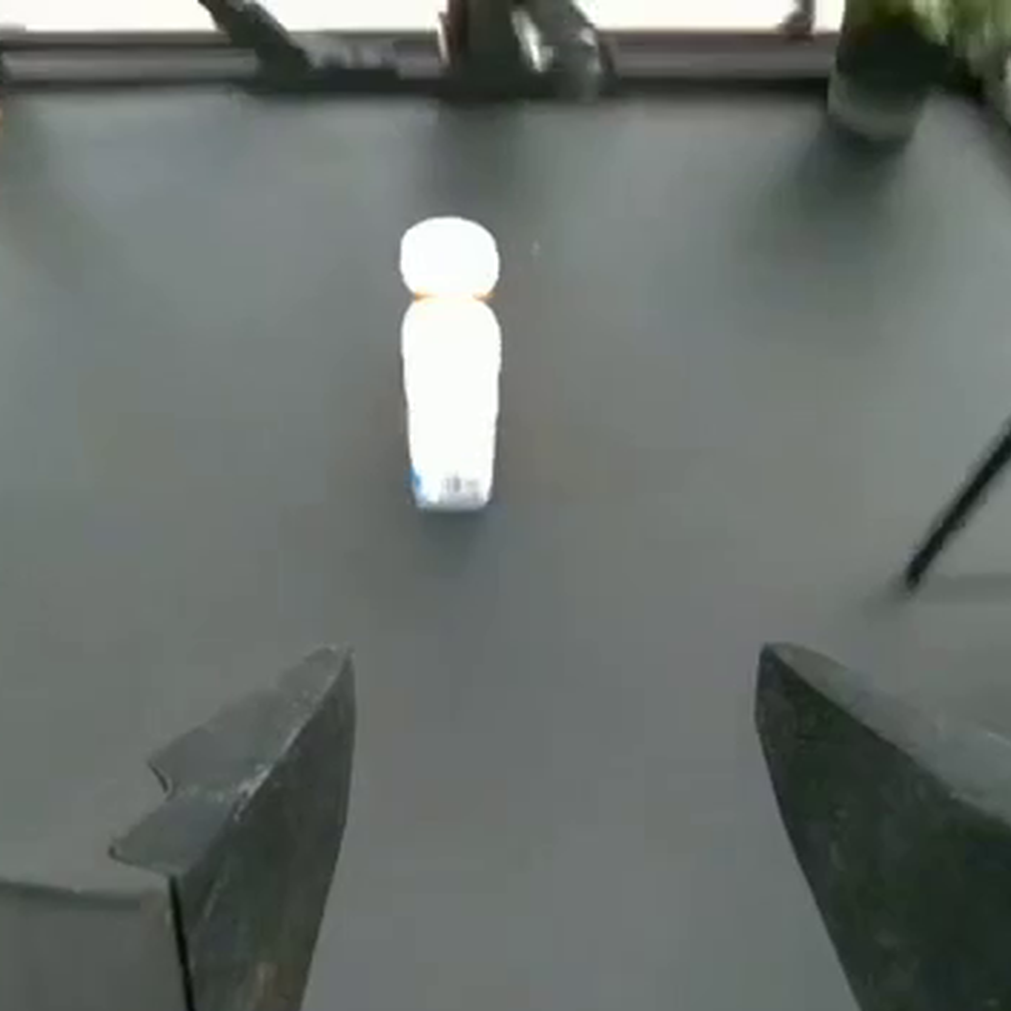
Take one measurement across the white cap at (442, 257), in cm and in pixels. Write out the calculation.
True size ≈ 4.5 cm
Endpoints: (402, 257), (496, 257)
Size in the image = 496 − 402 = 94 px
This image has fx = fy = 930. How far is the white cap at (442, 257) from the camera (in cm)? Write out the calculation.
Distance = focal length × true size / size in the image = 930 × 4.5 / 94 = 44.5 cm
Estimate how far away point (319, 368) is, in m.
0.491
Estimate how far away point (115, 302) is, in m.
0.520
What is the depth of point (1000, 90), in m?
0.663
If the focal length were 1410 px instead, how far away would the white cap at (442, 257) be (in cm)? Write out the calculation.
Distance = focal length × true size / size in the image = 1410 × 4.5 / 94 = 67.5 cm
